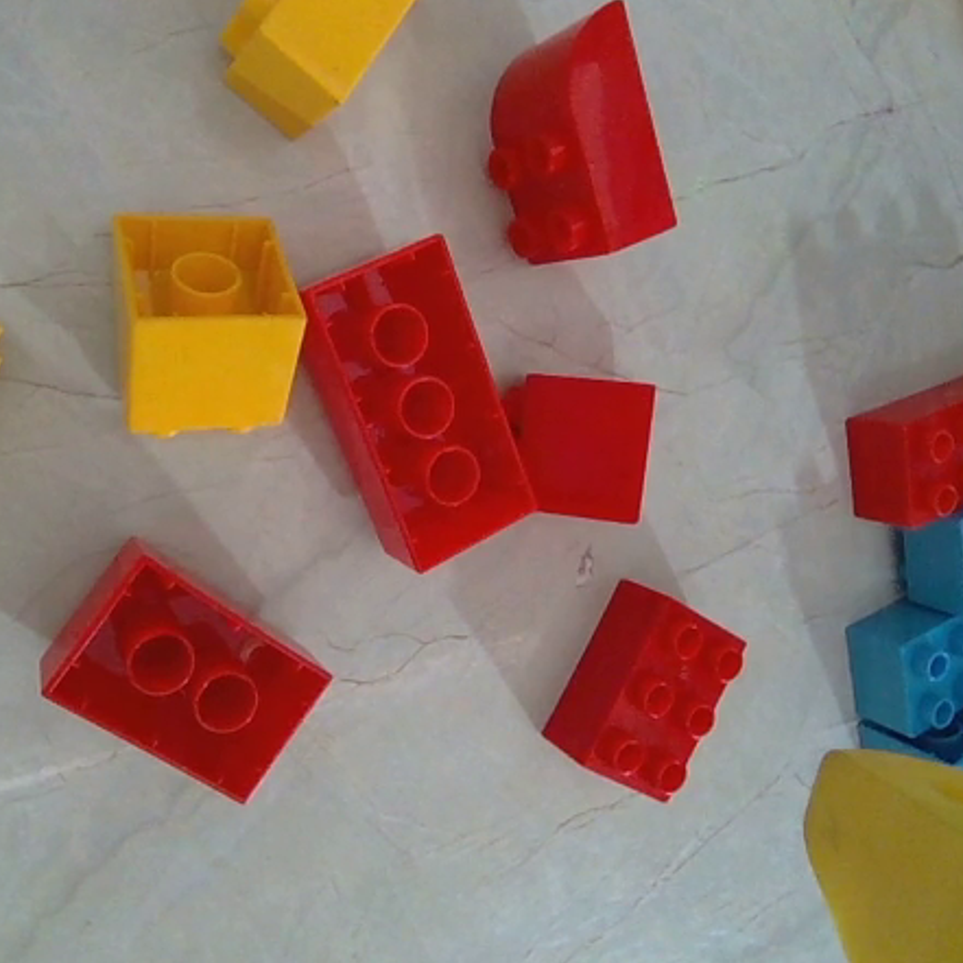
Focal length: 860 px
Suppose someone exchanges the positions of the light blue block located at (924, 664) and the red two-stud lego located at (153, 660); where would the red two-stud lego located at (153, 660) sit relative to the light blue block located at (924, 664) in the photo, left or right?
right

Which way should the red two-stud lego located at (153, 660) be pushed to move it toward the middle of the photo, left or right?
right

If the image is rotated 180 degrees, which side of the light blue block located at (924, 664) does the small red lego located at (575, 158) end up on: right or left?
right

